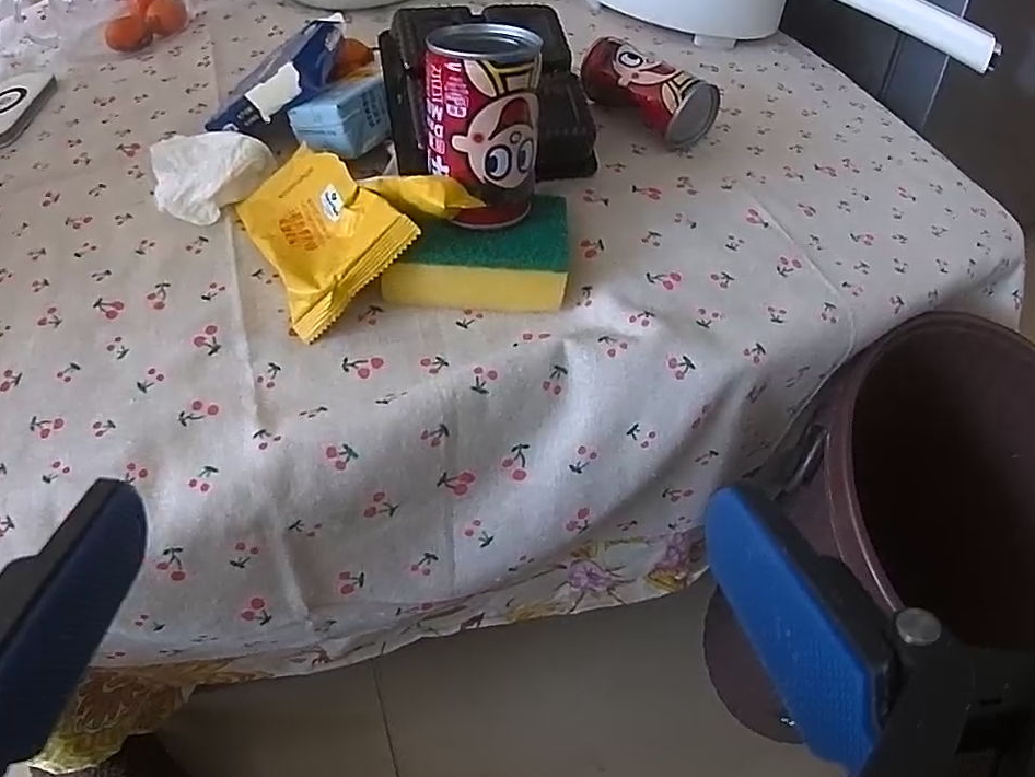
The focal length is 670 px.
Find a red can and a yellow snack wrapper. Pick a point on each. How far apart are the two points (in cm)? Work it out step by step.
Red can: pixel (480, 70), depth ≈ 26.4 cm
Yellow snack wrapper: pixel (328, 233), depth ≈ 32.8 cm
Gap across the image ≈ 9.3 cm
Depth gap = 32.8 - 26.4 = 6.4 cm
Straight-line distance = √(gap across the image² + depth gap²) = √(9.3² + 6.4²) = 11.3 cm
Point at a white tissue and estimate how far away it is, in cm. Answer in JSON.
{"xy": [207, 173], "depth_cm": 35.3}
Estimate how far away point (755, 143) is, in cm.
41.2
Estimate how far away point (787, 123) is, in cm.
43.8
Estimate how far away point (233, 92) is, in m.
0.428
